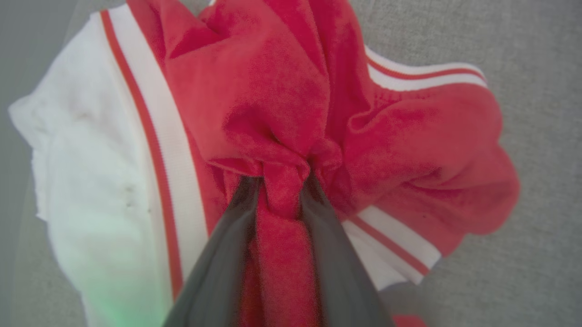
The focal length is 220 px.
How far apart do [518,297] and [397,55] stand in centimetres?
12.5

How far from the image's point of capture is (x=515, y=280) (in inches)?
3.70

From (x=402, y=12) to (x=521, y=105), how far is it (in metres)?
0.070

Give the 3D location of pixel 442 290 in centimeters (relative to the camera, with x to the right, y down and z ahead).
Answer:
(7.1, 6.2, 9.9)

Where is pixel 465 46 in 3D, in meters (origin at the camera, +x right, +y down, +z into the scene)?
(0.083, -0.051, 0.100)

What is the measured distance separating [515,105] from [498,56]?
0.024 metres

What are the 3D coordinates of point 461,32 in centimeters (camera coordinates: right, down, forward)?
(8.1, -5.8, 10.1)

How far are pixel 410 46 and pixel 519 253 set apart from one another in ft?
0.353

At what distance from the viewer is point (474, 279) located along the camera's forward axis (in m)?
0.097

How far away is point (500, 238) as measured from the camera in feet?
0.313

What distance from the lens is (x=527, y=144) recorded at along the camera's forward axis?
9.5 cm

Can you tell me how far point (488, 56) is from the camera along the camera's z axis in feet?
0.323

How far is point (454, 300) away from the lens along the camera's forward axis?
9.8cm

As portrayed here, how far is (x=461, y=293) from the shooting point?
0.319 feet

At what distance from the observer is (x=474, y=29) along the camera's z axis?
3.93 inches

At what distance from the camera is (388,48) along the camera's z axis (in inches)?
4.14
